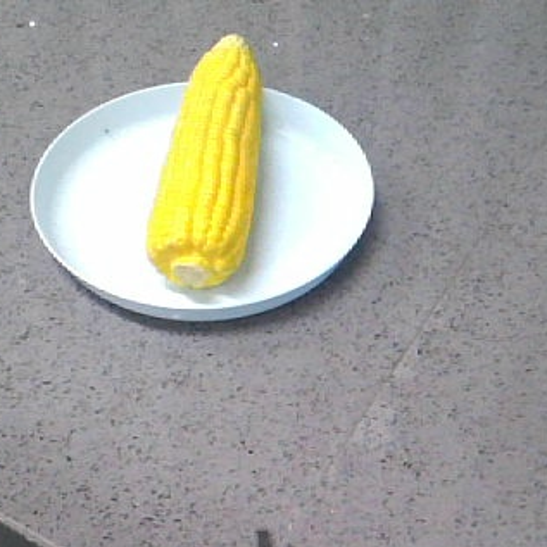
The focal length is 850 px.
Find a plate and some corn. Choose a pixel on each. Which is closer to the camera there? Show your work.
Plate: pixel (95, 182), depth ≈ 48.1 cm
Corn: pixel (202, 214), depth ≈ 40.7 cm
Depths: 40.7 < 48.1
Answer: corn
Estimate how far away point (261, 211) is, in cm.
47.2
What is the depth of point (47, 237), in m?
0.438
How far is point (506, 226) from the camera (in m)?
0.468
